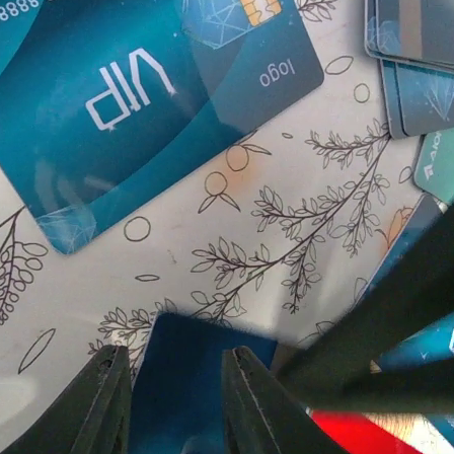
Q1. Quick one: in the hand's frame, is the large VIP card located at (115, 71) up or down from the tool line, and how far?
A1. 59 millimetres up

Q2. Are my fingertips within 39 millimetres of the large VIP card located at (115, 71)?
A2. no

